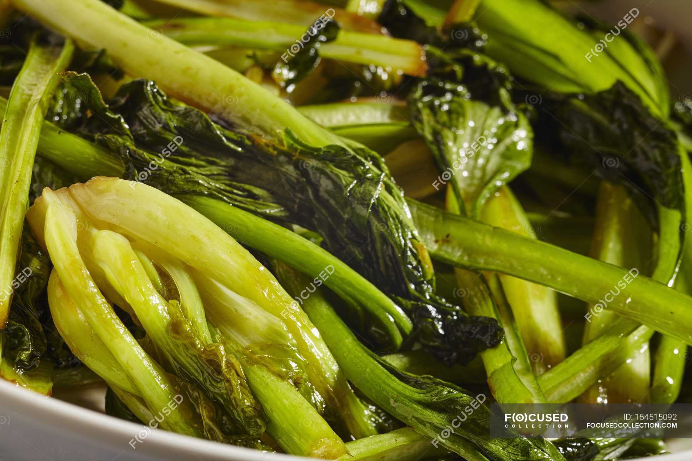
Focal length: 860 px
Distance (the leafy green stalk @ x=290, y=202, the bok choy stem @ x=288, y=36) (inches)	2
